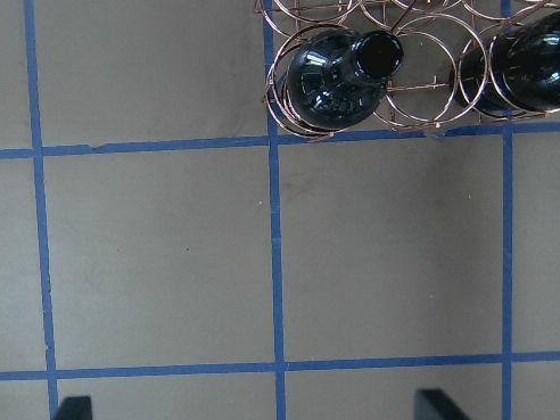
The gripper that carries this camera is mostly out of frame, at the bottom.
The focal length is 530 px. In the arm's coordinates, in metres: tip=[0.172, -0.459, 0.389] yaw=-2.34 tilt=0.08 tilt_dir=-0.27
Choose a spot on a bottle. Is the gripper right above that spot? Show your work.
Bottle: at (330, 84)
Going straight down, the gripper lands at: (237, 254)
Offset right in the image ≈ 0.062 m
Offset up in the image ≈ 0.135 m
Image right, in the arm's axes = (cos(yaw), sin(yaw)) = (cos(-2.34), sin(-2.34)) = (-0.696, -0.718)
Image up, in the arm's axes = (-sin(yaw), cos(yaw)) = (0.718, -0.696)
Move = offset right × image right + offset up × image up = 0.062 × (-0.696, -0.718) + 0.135 × (0.718, -0.696) = (0.054, -0.138) m
Target = tip + move = (0.172, -0.459) + (0.054, -0.138) = (0.226, -0.597) m
Distance to move = √(0.054² + (-0.138)²) = 0.148 m
Lined up (within 0.02 m)? 0.148 ≥ 0.02, so no
